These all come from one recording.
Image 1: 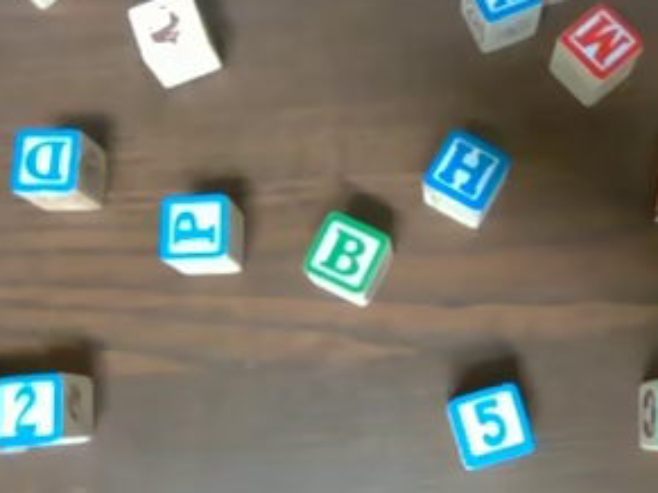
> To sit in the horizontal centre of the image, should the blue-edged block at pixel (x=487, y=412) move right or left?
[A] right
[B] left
[B] left
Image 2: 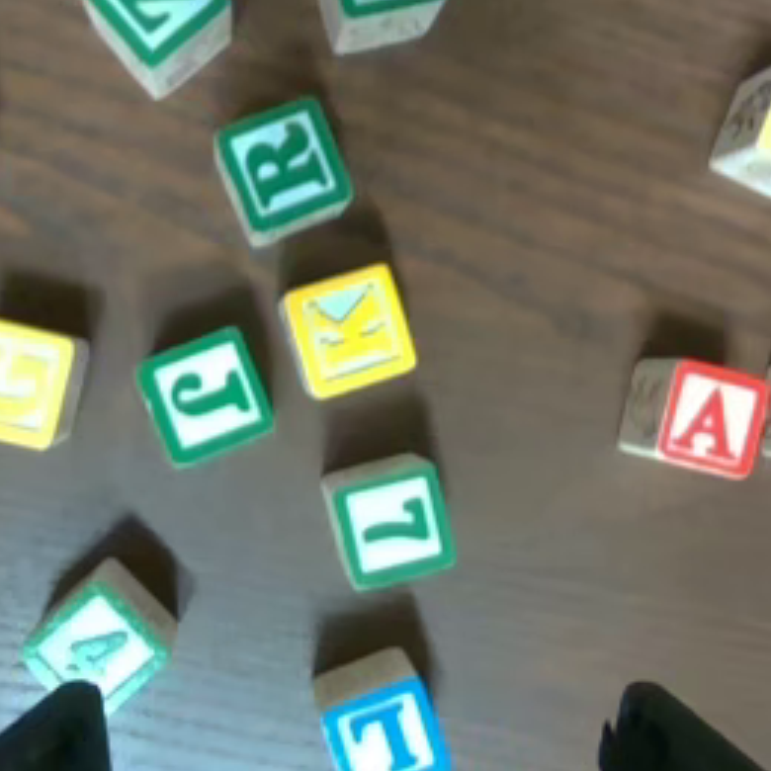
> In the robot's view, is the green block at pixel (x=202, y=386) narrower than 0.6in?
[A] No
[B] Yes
[A] No
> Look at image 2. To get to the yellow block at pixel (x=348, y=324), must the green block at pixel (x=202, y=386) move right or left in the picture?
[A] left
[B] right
[B] right
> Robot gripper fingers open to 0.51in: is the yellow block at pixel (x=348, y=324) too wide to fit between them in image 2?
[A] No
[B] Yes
[B] Yes
